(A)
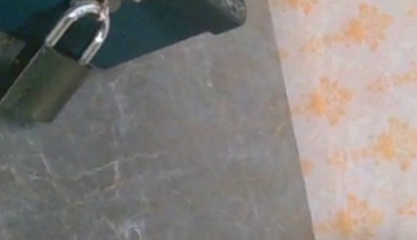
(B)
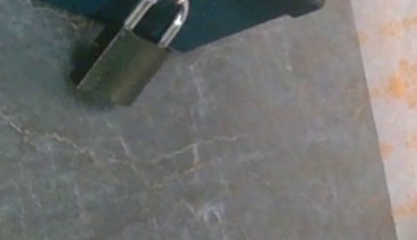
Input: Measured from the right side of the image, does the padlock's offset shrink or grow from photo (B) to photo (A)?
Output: grow
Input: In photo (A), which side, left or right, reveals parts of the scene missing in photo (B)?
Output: right
